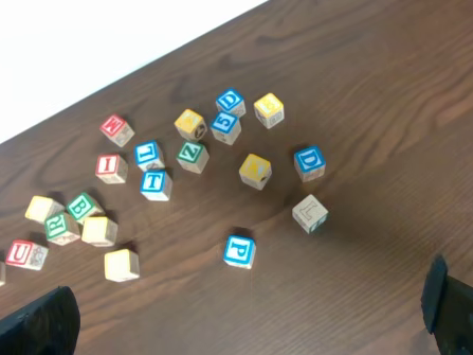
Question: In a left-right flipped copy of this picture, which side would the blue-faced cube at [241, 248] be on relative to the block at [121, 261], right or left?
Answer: left

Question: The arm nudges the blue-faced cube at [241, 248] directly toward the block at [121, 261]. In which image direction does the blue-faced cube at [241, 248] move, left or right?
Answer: left

